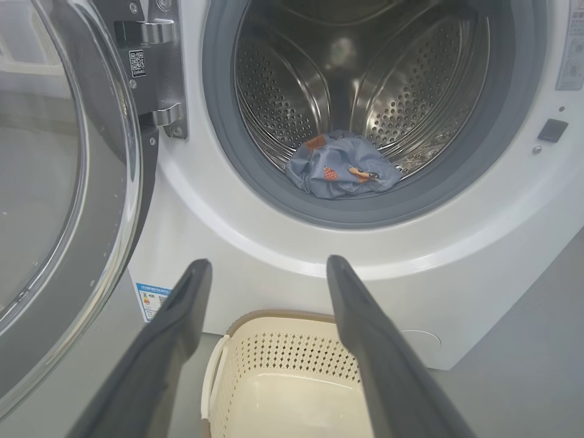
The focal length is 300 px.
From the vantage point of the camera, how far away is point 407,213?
1.264 ft

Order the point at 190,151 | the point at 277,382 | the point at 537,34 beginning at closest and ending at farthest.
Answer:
the point at 537,34, the point at 190,151, the point at 277,382

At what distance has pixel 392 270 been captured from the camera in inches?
16.79

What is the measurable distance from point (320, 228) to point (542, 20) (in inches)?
12.04

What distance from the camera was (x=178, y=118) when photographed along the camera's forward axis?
0.329m

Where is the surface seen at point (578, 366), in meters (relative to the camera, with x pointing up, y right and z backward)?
(-0.305, 0.593, -0.616)

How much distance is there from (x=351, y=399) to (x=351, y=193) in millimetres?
340

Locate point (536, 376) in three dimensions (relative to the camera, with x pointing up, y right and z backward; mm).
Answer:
(-306, 474, -582)

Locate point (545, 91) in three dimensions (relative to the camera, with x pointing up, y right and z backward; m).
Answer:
(0.124, 0.247, -0.287)

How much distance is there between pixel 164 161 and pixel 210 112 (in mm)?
86

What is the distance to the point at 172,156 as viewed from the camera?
36.1 centimetres

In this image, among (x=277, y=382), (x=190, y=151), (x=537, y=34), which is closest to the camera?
(x=537, y=34)

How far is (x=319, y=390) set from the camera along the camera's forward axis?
499 millimetres

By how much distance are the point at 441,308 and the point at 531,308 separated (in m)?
0.459

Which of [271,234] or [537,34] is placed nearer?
[537,34]

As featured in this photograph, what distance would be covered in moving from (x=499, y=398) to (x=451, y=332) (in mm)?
179

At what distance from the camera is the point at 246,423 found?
0.441 meters

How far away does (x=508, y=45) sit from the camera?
0.273 m

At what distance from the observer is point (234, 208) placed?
15.91 inches

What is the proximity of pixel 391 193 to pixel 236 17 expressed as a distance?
0.257m

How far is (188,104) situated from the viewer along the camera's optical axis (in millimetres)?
324

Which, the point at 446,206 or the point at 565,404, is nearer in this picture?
the point at 446,206

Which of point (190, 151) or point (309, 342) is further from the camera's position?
point (309, 342)
